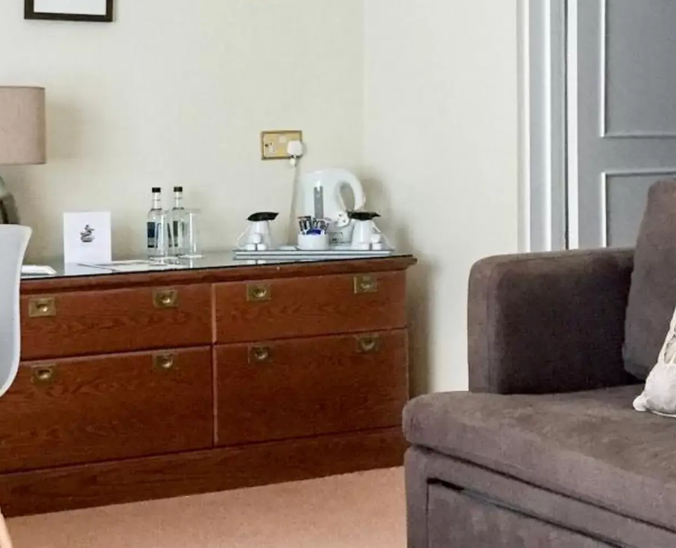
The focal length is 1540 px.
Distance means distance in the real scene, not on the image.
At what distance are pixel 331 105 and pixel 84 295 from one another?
1416 millimetres

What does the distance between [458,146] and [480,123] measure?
0.46ft

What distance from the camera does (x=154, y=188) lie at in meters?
4.98

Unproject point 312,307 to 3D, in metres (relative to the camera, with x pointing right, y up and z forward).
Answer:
(-0.08, -0.10, 4.76)

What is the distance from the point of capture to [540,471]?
3.15 meters

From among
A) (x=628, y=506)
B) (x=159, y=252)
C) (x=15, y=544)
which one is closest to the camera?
(x=628, y=506)

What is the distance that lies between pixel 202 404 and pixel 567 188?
4.38 feet

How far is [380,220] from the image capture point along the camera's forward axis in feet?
17.8

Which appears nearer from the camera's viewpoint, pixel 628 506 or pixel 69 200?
pixel 628 506

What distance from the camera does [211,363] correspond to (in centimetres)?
457

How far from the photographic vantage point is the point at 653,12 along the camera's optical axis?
4989 millimetres

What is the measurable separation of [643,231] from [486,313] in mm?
449

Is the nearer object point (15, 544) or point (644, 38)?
point (15, 544)

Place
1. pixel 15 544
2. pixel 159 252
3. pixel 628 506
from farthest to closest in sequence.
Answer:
pixel 159 252 > pixel 15 544 > pixel 628 506

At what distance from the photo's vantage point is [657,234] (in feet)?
11.9

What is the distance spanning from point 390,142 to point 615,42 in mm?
863

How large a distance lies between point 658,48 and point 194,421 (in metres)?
1.92

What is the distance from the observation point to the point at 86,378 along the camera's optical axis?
4.35 meters

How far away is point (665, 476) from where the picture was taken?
2880mm

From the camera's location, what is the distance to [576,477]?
306 cm

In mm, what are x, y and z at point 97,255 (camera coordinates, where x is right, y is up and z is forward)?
(-722, 55, 4583)

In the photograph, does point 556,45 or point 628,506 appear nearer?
point 628,506

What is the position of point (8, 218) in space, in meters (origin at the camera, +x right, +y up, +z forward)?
(-0.97, 0.16, 4.46)
